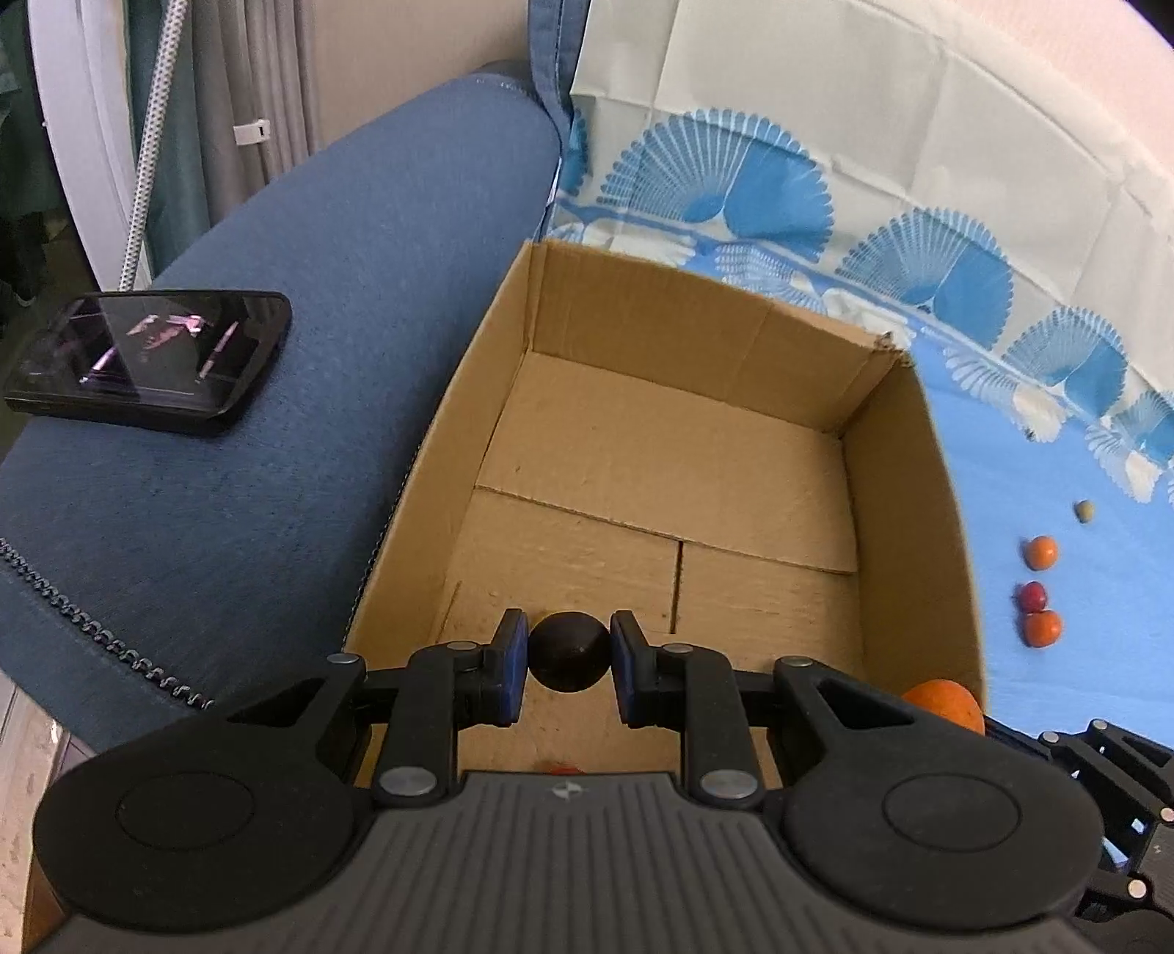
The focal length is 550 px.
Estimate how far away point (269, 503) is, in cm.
19.5
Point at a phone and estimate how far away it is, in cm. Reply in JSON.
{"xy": [181, 362], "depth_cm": 17.9}
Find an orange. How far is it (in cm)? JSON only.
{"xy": [939, 697], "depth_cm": 14.1}
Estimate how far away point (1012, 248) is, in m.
0.468
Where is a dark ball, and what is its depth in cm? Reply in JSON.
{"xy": [569, 643], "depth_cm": 14.1}
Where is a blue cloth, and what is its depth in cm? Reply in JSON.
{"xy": [221, 555], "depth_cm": 17.5}
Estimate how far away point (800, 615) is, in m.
0.320
